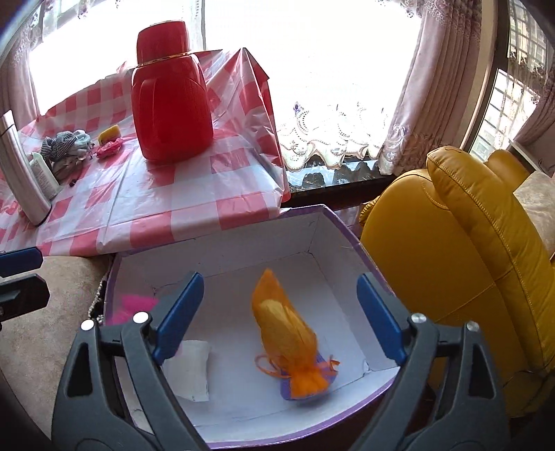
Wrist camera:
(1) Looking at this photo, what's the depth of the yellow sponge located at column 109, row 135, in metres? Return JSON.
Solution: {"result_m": 0.334}
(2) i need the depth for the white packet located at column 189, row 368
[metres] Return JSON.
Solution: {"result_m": 0.193}
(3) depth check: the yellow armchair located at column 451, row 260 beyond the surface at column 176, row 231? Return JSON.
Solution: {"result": true}
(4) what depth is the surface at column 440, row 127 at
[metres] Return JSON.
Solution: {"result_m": 0.826}
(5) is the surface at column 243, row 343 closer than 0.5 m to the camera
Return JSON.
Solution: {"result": true}
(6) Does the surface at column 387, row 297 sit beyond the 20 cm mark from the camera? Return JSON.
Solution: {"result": false}
